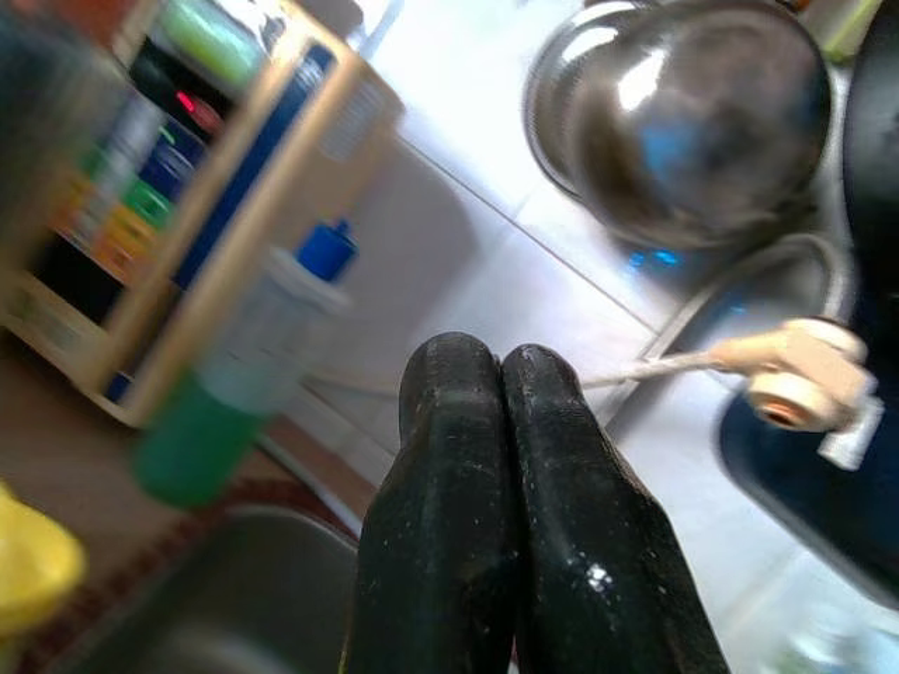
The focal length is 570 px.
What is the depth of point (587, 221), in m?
0.49
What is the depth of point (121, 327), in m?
0.34
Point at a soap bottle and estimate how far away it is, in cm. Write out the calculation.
Position in the image: (217, 410)
Opposite edges: (159, 498), (348, 225)
Apparent size = sqrt((348 - 159)^2 + (498 - 225)^2) = 332 px
Physical size: about 20.6 cm
Depth = focal length * physical size / apparent size = 570 * 20.6 / 332 = 35.4 cm
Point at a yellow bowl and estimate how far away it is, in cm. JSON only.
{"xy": [42, 558], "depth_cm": 21.3}
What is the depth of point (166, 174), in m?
0.33
